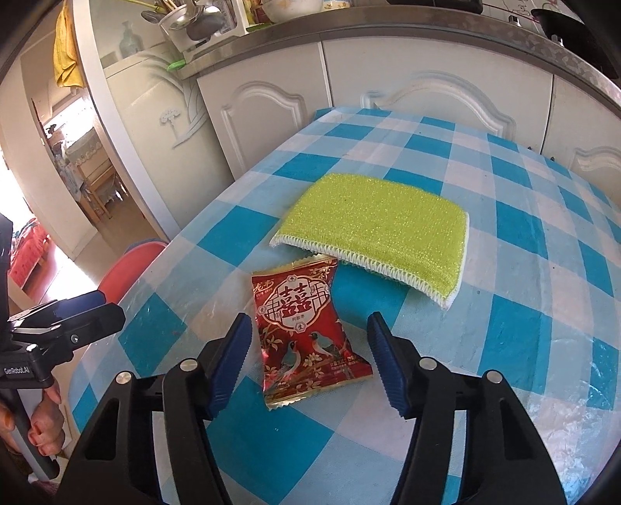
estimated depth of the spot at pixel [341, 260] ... 146 millimeters
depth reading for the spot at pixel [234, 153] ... 657 millimeters
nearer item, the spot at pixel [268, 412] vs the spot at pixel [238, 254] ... the spot at pixel [268, 412]
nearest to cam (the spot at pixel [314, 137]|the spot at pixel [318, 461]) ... the spot at pixel [318, 461]
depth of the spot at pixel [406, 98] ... 326 millimeters
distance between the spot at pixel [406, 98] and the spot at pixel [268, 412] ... 459 millimeters
